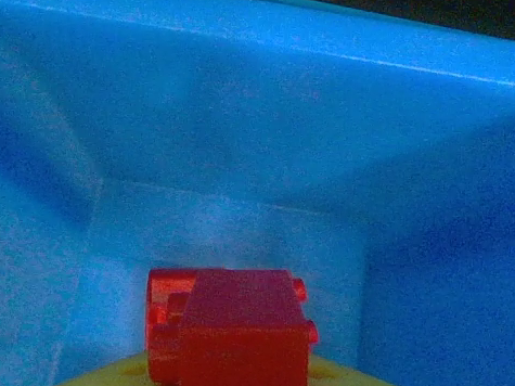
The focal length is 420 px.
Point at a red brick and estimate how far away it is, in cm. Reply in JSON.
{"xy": [239, 377], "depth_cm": 6.0}
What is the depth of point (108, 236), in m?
0.187
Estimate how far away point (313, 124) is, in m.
0.119
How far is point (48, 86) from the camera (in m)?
0.122
